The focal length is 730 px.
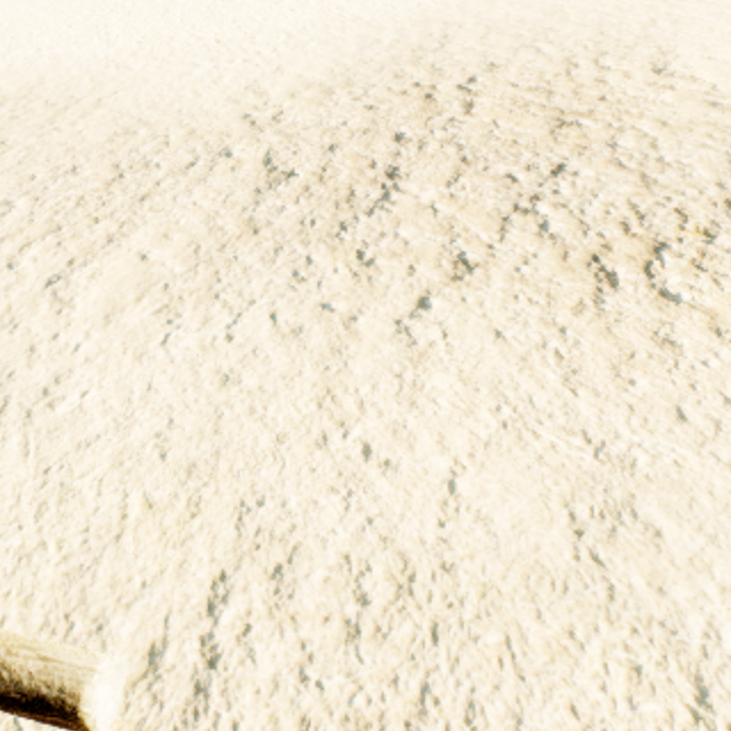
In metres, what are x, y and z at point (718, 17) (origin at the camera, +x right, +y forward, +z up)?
(3.54, 7.47, 3.57)

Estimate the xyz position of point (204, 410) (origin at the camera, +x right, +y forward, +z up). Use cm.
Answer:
(-71, 317, -18)

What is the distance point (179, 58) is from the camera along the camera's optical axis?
8.15 meters

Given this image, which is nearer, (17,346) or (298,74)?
(17,346)

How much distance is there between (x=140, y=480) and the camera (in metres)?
2.86

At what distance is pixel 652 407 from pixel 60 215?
3896 millimetres

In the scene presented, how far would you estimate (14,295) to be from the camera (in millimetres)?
4020

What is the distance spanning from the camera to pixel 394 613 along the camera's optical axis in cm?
241

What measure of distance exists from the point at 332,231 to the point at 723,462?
94.7 inches

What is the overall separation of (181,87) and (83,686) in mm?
7045

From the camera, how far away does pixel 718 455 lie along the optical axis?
286 cm

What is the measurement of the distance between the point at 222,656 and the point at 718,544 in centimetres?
158

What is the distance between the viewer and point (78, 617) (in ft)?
7.92

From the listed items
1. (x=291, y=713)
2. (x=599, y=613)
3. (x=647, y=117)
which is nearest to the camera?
(x=291, y=713)

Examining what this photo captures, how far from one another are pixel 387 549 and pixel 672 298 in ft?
6.44

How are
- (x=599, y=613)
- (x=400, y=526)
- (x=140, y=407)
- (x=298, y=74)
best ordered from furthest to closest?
(x=298, y=74) > (x=140, y=407) > (x=400, y=526) > (x=599, y=613)

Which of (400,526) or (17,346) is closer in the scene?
(400,526)

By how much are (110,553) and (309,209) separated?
8.87 feet

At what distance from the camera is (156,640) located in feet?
7.70

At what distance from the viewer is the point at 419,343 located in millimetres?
3461

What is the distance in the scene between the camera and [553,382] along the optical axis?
321 centimetres

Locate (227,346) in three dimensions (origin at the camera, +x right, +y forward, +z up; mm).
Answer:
(-689, 3526, 110)
